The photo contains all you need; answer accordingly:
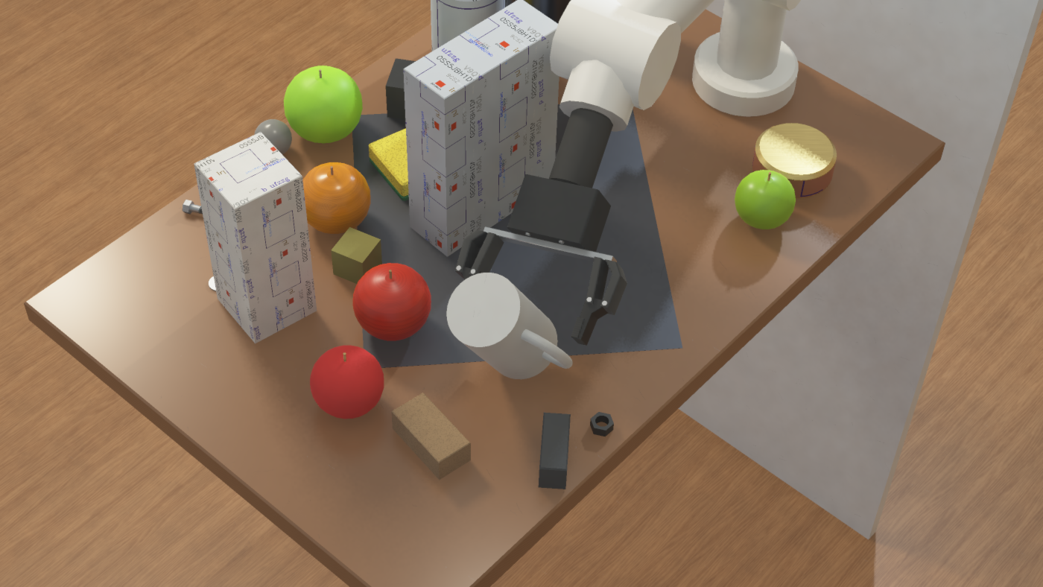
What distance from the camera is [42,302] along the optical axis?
1.677 meters

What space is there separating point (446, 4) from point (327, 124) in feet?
0.606

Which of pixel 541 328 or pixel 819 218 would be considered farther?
pixel 819 218

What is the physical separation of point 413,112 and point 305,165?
0.230 meters

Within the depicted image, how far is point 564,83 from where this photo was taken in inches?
74.88

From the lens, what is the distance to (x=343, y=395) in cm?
154.8

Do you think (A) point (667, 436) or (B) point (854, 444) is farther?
(A) point (667, 436)

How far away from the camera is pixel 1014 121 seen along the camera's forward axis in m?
3.202

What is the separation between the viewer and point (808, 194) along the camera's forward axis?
178.5 cm

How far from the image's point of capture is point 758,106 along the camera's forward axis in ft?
6.091

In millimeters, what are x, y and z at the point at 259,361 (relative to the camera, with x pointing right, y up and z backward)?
(-250, -65, -1634)

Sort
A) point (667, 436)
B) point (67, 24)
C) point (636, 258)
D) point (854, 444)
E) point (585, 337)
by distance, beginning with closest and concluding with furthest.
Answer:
point (585, 337)
point (636, 258)
point (854, 444)
point (667, 436)
point (67, 24)

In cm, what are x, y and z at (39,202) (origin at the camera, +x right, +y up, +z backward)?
(-84.8, 16.0, -301.4)

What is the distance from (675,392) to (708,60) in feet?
1.436

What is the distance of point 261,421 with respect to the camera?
5.209ft

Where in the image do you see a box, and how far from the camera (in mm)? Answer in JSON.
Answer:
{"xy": [480, 124], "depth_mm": 1631}

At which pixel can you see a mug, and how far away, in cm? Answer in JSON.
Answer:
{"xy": [503, 327], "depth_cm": 150.8}

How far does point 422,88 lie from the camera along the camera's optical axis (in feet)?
5.195

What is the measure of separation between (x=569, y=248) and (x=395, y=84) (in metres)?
0.366
